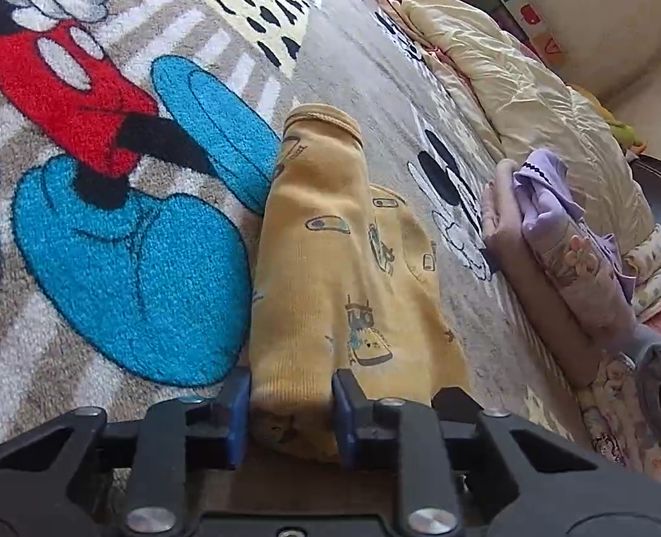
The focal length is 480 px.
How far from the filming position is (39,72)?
0.490 feet

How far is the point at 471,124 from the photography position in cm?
91.7

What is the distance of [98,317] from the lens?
0.422 ft

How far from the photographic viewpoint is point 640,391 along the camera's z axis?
1.532 ft

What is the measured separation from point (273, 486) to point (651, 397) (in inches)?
20.44

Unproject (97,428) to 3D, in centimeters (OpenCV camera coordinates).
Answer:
(-4.5, 3.1, 8.1)

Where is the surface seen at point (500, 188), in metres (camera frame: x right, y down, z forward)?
(0.221, -0.103, 0.583)

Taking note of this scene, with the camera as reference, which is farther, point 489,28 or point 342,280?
point 489,28

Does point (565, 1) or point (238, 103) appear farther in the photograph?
point (565, 1)

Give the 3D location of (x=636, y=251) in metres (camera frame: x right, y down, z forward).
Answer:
(0.769, -0.043, 1.012)

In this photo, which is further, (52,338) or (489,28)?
(489,28)

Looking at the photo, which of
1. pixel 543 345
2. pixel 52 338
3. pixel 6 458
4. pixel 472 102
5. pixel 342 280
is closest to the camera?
pixel 6 458

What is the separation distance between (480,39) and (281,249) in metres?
1.056

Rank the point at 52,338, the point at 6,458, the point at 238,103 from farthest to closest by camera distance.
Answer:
1. the point at 238,103
2. the point at 52,338
3. the point at 6,458

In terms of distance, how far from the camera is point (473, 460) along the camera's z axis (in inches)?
3.50

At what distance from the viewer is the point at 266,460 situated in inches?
5.69

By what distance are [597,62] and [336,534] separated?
216.0cm

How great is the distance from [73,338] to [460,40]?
110.8 centimetres

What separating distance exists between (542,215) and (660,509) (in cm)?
45.6

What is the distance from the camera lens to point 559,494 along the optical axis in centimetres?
6.3

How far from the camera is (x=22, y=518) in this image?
5.1 centimetres

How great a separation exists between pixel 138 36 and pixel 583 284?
48.1 centimetres

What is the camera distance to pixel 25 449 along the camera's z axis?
7.0 cm
